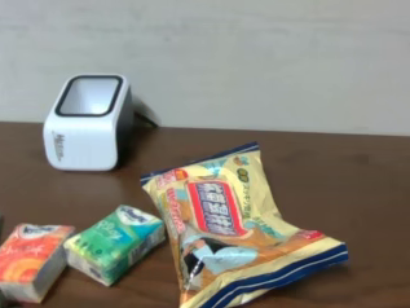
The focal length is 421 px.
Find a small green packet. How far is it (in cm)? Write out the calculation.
Pixel: (121, 243)
Edge pixels: (80, 270), (148, 212)
Apparent size = sqrt((148 - 80)^2 + (270 - 212)^2) = 89 px
Actual size: about 7.4 cm
Distance from the camera = focal length * actual size / apparent size = 421 * 7.4 / 89 = 35.0 cm
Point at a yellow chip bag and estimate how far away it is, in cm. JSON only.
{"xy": [232, 231], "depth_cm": 34.7}
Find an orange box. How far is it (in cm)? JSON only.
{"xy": [25, 263], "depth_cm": 32.1}
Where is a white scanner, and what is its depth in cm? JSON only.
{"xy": [89, 123], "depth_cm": 48.3}
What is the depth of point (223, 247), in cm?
29.9
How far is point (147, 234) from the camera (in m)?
0.36
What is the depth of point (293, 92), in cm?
57.9
